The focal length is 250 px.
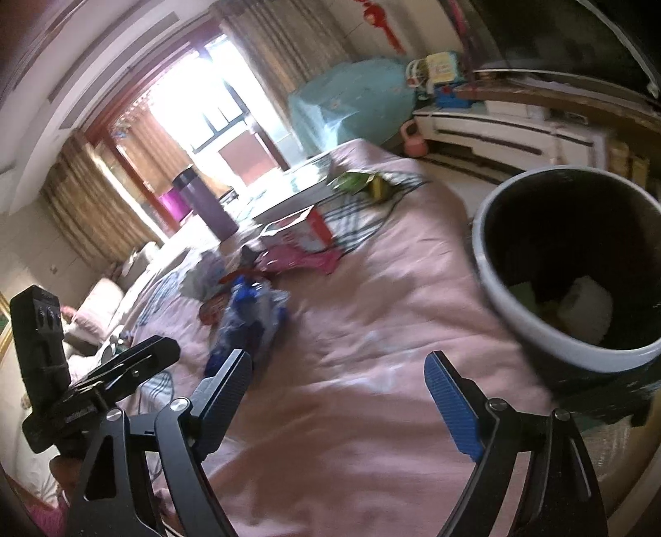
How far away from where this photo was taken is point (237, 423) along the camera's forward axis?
0.19 metres

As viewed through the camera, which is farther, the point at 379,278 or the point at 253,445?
the point at 379,278

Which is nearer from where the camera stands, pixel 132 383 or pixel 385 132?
pixel 132 383

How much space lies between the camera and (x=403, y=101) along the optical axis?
1.28 metres

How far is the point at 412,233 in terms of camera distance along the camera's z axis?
23.4cm

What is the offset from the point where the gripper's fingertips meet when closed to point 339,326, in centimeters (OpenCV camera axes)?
(0.2, -0.1, 8.1)

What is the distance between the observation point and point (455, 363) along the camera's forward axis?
133 mm

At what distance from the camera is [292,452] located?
0.15 metres

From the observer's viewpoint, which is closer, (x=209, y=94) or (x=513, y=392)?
(x=513, y=392)

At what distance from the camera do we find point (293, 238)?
302 mm

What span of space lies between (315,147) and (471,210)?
5.036 ft

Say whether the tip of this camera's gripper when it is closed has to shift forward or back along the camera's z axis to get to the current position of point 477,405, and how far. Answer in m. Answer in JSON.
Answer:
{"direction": "back", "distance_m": 0.060}

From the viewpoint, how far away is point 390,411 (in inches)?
5.43

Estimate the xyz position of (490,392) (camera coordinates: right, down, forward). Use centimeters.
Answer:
(8.5, 6.0, 11.1)

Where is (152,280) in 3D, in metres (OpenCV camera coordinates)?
(-1.240, -0.021, 1.404)

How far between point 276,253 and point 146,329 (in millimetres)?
422

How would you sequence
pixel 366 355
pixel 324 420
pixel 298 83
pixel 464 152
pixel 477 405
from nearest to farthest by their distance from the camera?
pixel 477 405 → pixel 324 420 → pixel 366 355 → pixel 464 152 → pixel 298 83

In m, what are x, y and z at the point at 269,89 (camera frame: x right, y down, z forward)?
(-0.600, -1.764, 1.762)

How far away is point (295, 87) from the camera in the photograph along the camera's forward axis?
1.84m

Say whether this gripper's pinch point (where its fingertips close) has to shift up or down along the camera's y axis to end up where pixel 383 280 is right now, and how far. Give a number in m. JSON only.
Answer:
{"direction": "up", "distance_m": 0.039}

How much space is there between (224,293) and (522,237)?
0.35m

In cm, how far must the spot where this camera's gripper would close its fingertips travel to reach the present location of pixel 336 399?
5.3

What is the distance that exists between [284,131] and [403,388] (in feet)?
8.51

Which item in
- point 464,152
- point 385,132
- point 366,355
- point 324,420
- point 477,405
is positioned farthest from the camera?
point 385,132

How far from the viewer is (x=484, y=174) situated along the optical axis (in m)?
1.05

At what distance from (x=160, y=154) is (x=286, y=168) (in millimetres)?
2172

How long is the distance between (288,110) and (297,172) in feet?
6.41
